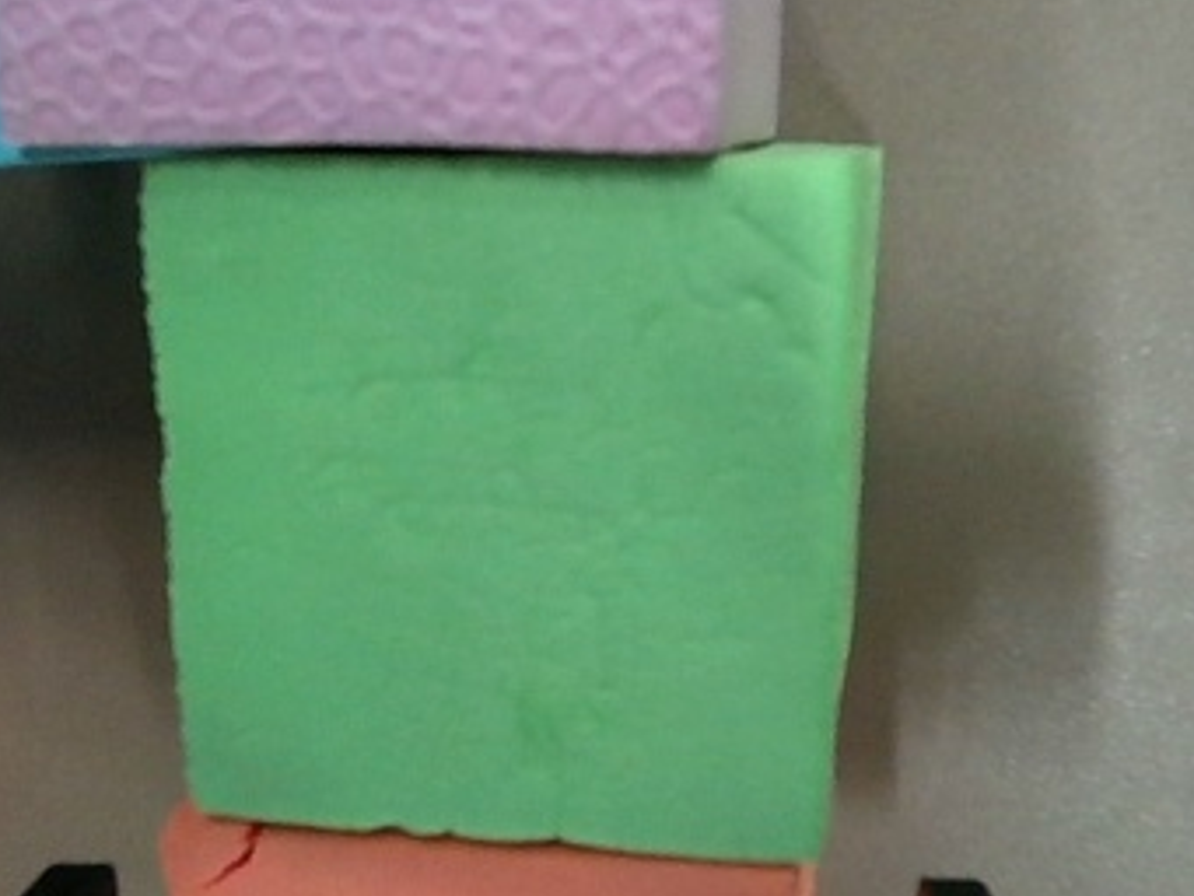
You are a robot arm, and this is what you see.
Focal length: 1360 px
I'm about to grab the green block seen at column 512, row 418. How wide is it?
6.0 cm
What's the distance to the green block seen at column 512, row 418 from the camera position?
11.2 cm
